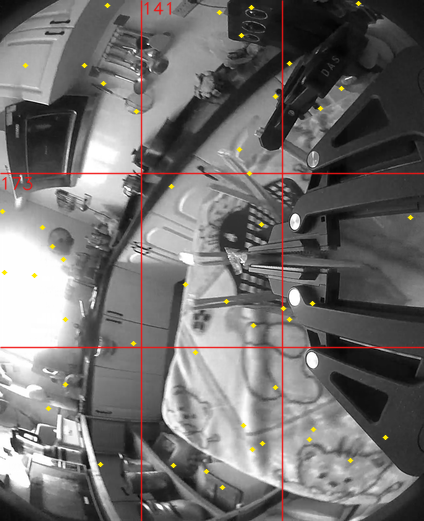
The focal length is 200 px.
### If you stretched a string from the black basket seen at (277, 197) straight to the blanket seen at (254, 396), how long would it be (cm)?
33.3 centimeters.

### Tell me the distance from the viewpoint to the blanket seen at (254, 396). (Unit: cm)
28.2 centimeters.

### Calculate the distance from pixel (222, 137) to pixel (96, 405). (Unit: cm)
177.1 centimeters.

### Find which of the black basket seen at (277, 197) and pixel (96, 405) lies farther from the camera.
Pixel (96, 405).

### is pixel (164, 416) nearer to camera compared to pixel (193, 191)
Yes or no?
Yes.

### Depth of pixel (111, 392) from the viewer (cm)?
113.9 centimeters.

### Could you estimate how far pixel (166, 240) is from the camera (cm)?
117.1 centimeters.

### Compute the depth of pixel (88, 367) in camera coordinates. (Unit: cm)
112.5 centimeters.

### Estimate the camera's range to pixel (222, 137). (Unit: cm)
55.8 centimeters.

